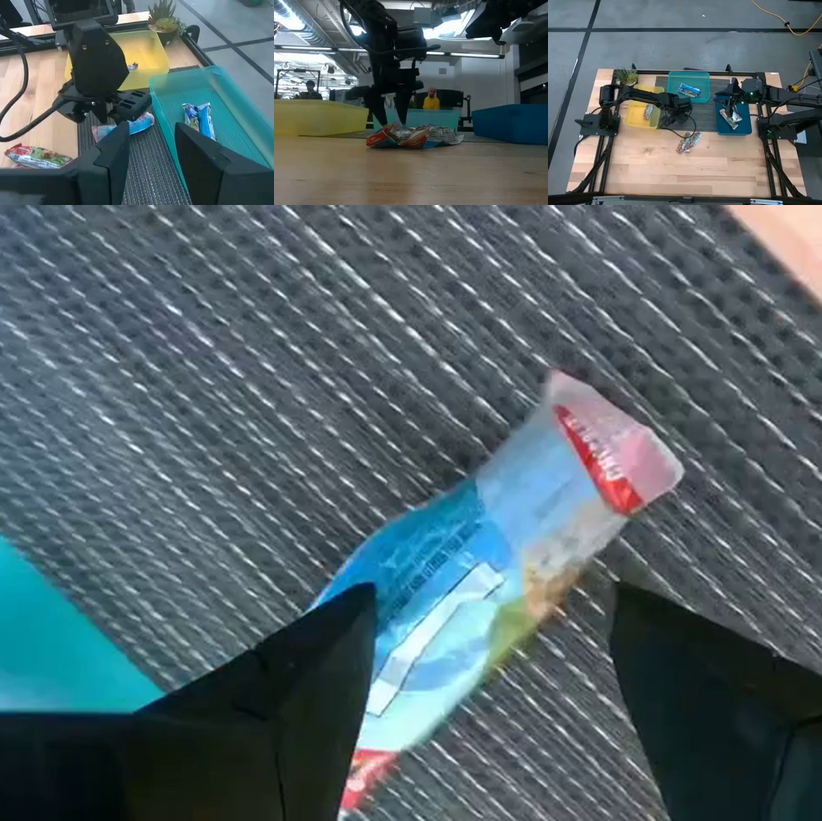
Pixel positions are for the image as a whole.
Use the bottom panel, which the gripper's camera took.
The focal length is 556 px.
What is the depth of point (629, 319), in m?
0.114
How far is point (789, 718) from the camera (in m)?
0.060
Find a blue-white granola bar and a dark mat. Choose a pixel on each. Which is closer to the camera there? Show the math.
Blue-white granola bar: at (513, 539), depth ≈ 11.2 cm
Dark mat: at (188, 393), depth ≈ 15.0 cm
Compare the depths: 11.2 < 15.0
Closer: blue-white granola bar
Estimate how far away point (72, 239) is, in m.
0.149
